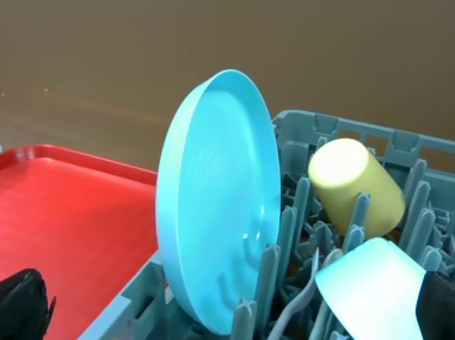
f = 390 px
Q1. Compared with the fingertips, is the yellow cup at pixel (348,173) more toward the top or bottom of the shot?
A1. top

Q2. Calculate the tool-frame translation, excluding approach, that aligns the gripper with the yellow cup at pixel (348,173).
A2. 0.098 m to the right / 0.088 m down

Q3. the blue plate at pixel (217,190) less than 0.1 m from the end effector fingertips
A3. no

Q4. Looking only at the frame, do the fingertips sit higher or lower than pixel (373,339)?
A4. higher

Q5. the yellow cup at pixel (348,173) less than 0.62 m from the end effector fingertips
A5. yes

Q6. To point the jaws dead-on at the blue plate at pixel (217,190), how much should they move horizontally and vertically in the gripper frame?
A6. 0.012 m to the left / 0.085 m down

